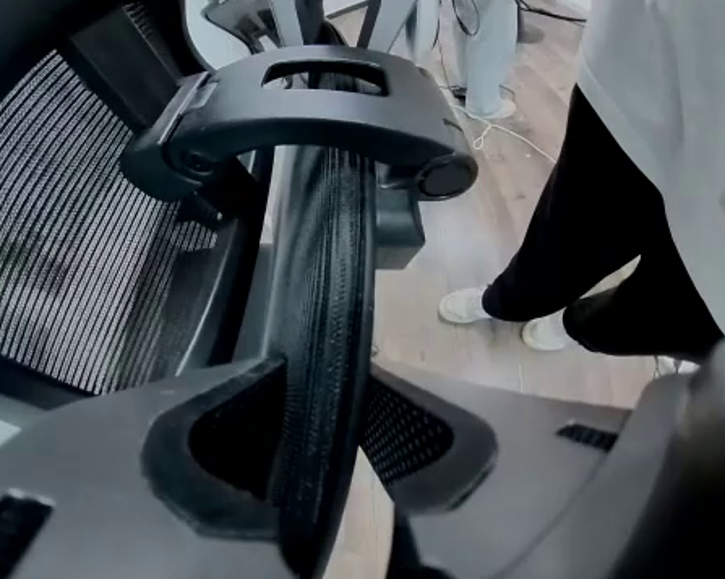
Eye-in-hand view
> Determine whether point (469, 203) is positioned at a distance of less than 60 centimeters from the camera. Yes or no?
no
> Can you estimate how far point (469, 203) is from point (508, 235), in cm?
19.3
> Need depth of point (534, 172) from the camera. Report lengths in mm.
853
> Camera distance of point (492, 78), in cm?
77.4
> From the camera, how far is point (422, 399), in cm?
8.0
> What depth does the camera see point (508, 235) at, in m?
0.835
